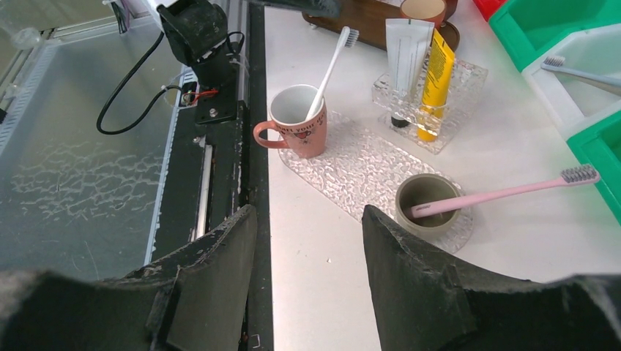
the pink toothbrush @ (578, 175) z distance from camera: 9.2 inches
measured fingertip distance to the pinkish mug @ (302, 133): 9.5 inches
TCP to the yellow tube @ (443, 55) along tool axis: 8.3 inches
